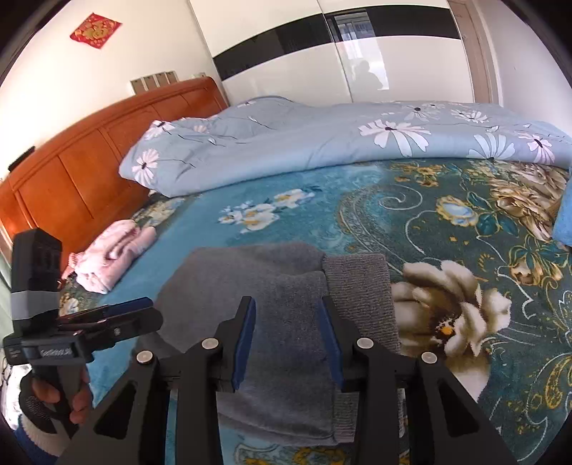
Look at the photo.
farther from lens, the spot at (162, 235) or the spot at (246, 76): The spot at (246, 76).
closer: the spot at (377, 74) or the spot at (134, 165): The spot at (134, 165).
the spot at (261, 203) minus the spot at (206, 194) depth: -7.7 inches.
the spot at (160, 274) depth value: 15.8 inches.
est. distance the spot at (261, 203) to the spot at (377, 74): 59.7 inches.
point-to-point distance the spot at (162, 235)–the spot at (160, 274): 7.7 inches.
